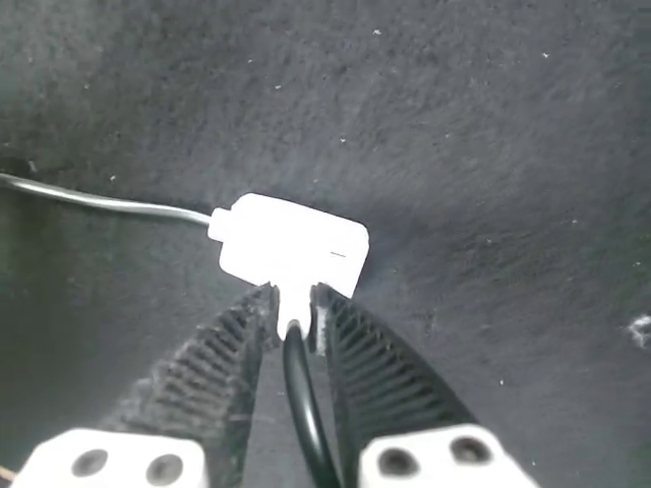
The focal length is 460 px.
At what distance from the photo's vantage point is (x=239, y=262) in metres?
0.162

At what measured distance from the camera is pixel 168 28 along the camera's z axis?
154 millimetres

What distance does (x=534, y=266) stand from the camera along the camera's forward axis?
0.175 meters

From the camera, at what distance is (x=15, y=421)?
20.3 centimetres

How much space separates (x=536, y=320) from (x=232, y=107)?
14.1 cm

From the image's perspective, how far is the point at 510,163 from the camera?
164mm

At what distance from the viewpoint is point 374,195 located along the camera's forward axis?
0.169m

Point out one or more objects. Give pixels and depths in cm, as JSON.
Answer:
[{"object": "thin grey lead", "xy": [101, 203], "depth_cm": 17.2}, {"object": "white outlet socket", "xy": [291, 250], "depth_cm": 15.7}, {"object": "white two-prong plug", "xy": [295, 313], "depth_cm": 13.4}]

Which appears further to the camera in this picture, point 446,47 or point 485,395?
point 485,395

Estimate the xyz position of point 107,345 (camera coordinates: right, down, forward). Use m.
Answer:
(-0.087, 0.044, 0.190)

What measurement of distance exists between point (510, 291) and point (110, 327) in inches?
6.27

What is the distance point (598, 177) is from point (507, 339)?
0.228ft

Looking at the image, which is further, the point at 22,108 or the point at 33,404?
the point at 33,404

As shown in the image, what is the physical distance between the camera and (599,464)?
0.202m

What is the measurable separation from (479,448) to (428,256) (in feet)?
0.339

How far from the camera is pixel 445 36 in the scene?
0.153m

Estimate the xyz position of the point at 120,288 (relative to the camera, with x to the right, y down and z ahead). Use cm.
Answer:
(-7.9, 2.0, 18.3)
